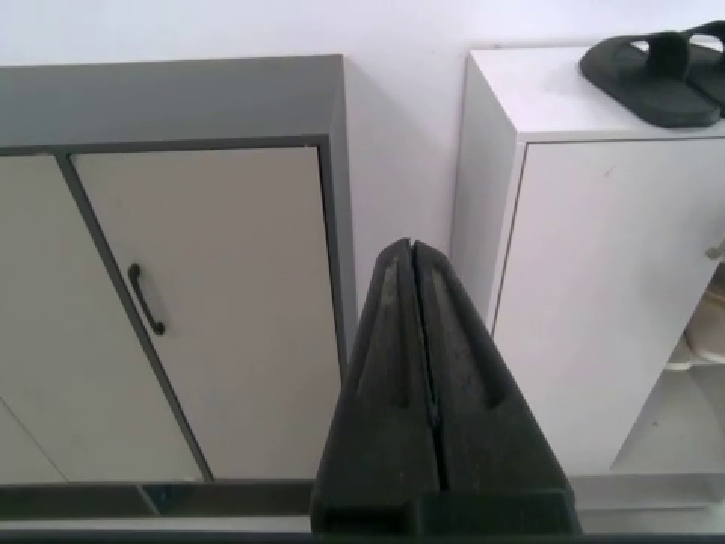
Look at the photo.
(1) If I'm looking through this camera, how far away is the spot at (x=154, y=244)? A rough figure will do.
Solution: About 18 in
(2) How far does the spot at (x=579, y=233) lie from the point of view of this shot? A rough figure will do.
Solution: About 18 in
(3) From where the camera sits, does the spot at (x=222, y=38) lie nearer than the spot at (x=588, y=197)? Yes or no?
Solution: No
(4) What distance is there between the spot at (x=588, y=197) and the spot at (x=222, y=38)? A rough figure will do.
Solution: About 17 in
